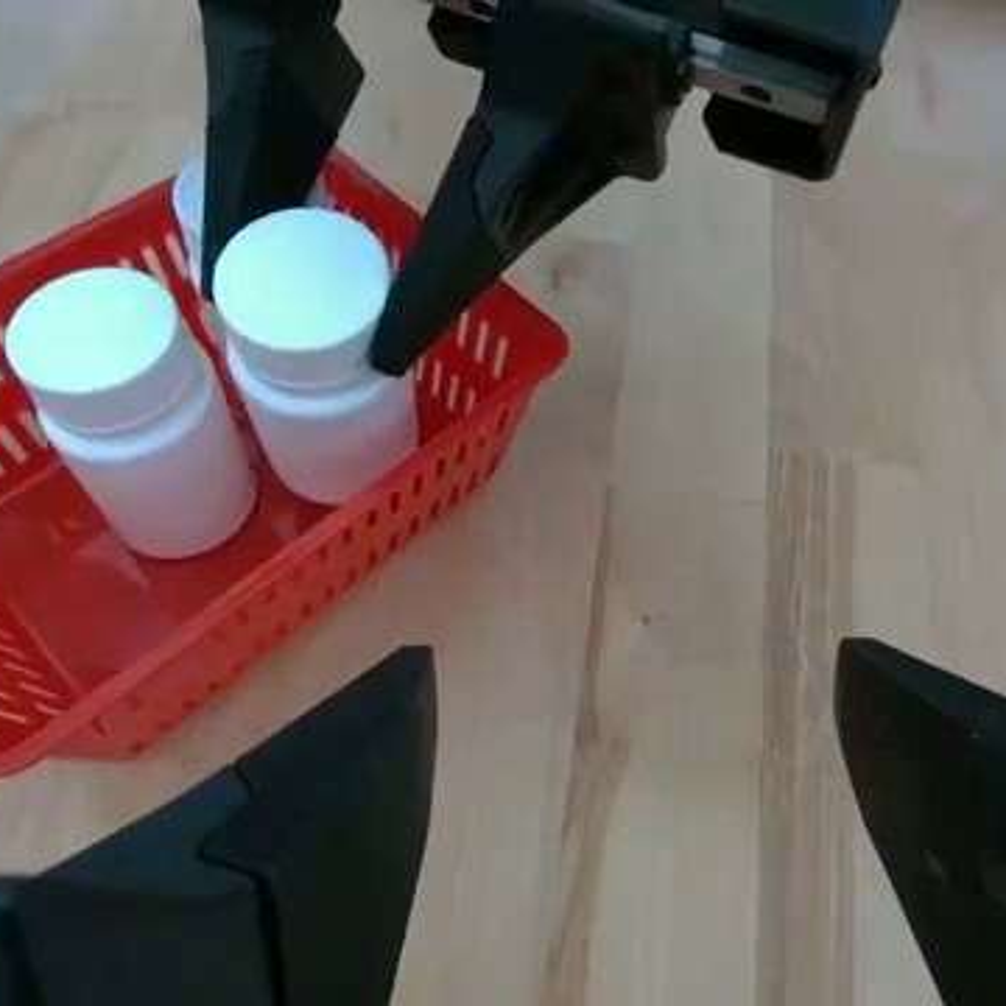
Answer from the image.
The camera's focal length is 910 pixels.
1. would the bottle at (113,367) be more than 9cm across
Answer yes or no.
no
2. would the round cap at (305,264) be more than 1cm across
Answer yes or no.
yes
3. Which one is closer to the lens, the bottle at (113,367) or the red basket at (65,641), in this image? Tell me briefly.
The bottle is closest.
